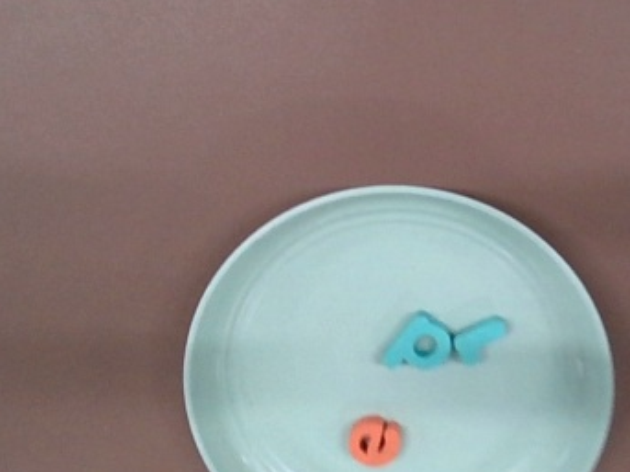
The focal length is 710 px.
Operator: Which one is closer up, point [96, 342] or point [346, 61]?
Robot: point [346, 61]
Operator: Judge whether point [335, 269] lies more than 20 cm away from the camera. (yes/no)
Robot: Yes
Operator: Straight-line distance, point [96, 342] to point [482, 116]?
Robot: Just about 22.0 cm.
Operator: What distance separates point [408, 112] from the camera?
Robot: I'd estimate 31.7 cm.
Operator: Estimate the camera's range to point [281, 11].
Robot: Looks like 31.8 cm.
Operator: Determine whether point [39, 21] is positioned at a distance of less than 64 cm from the camera. (yes/no)
Robot: Yes
